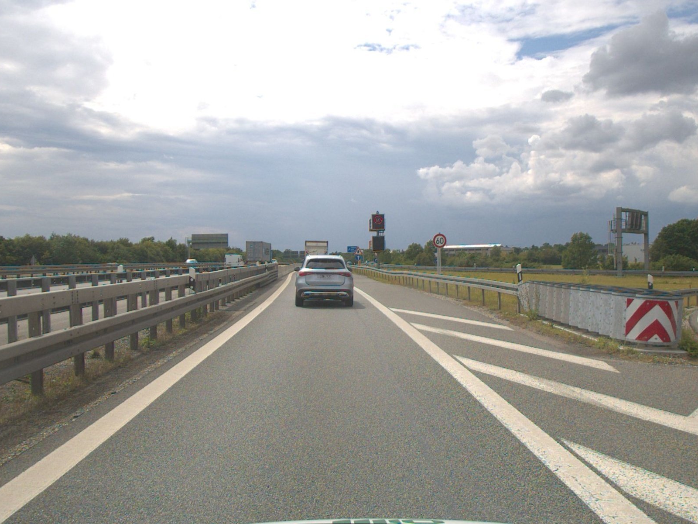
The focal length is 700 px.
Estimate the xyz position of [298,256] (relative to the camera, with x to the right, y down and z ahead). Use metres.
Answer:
(-4.78, -0.54, 66.99)

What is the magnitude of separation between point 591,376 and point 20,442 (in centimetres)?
703

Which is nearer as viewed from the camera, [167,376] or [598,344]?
[167,376]

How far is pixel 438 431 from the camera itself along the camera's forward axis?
6361mm

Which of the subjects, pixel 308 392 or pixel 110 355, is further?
pixel 110 355

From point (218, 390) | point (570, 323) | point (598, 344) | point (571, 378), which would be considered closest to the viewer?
point (218, 390)

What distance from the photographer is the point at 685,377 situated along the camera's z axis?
31.1 ft

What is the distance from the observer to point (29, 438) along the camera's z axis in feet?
20.5

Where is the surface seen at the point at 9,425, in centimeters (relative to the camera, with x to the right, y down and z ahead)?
(-321, 147, 667)

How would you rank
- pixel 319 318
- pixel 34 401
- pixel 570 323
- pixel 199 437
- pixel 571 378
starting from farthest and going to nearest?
1. pixel 319 318
2. pixel 570 323
3. pixel 571 378
4. pixel 34 401
5. pixel 199 437

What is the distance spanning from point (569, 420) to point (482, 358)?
4.37 m

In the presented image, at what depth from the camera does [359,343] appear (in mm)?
12993

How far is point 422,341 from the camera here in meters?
13.4

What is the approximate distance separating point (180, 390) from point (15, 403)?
178 cm

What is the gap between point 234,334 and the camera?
48.1 feet

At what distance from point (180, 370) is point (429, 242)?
1136 inches

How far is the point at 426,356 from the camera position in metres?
11.2

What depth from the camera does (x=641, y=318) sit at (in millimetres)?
11604

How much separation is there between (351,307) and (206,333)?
7.63 meters

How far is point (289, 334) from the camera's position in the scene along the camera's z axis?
14.6 metres

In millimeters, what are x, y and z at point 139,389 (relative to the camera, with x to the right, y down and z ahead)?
(-2480, 1441, 8354)

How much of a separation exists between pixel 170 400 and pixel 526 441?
393 centimetres

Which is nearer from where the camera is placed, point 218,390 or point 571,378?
point 218,390
